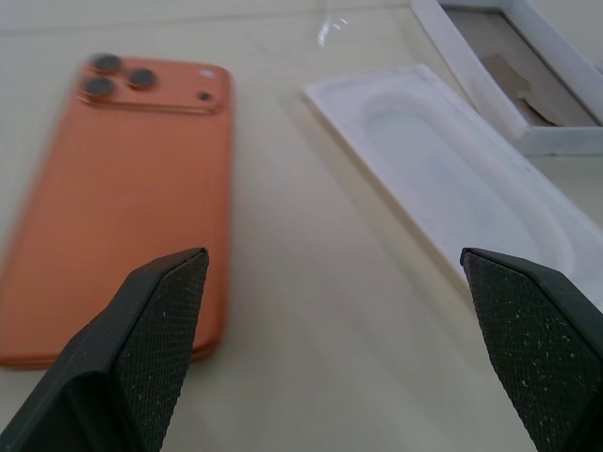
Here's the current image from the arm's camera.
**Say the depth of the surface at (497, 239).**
7.0 in

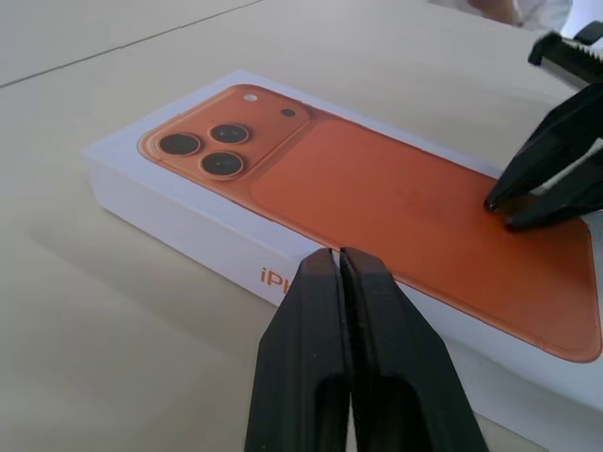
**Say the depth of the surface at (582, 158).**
5.5 in

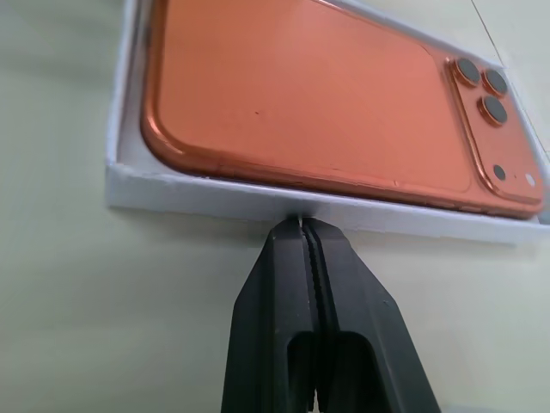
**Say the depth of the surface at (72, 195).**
3.3 in

